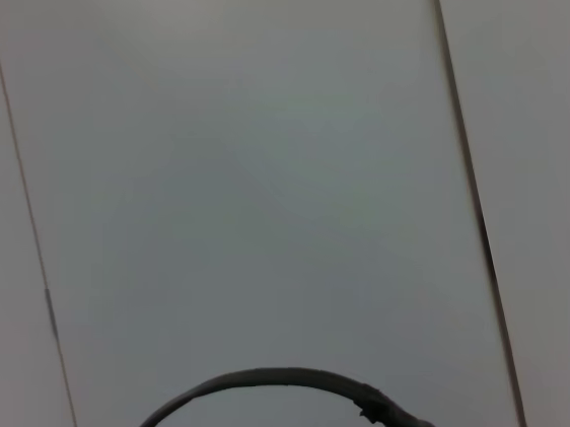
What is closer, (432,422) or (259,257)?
(432,422)

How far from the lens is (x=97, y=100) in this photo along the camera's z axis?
0.516 meters

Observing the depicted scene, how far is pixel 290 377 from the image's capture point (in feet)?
1.505

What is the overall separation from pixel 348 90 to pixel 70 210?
0.278 metres

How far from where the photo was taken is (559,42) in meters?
0.346

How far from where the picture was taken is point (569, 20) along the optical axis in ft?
1.123

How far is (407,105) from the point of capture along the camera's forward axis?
39.3 cm

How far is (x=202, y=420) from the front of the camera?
1.647ft

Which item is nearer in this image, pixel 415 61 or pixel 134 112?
pixel 415 61

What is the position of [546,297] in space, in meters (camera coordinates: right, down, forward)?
(0.156, 0.050, 0.368)

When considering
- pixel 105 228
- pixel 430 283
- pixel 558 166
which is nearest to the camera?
pixel 558 166

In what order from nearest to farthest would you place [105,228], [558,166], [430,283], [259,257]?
[558,166] → [430,283] → [259,257] → [105,228]

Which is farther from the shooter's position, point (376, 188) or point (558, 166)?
point (376, 188)

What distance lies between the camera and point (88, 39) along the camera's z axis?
513 mm

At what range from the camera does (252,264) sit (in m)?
0.463

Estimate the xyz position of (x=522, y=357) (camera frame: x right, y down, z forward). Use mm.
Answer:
(146, 89, 379)

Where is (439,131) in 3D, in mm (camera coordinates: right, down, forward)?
(97, -52, 386)

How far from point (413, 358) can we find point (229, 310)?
146 millimetres

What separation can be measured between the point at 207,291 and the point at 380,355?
146 millimetres

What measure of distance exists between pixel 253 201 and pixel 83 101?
0.596 feet

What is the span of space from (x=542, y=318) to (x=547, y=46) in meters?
0.160

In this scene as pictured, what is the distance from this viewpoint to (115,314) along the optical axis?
0.534 metres

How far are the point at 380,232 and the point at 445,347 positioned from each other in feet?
0.280
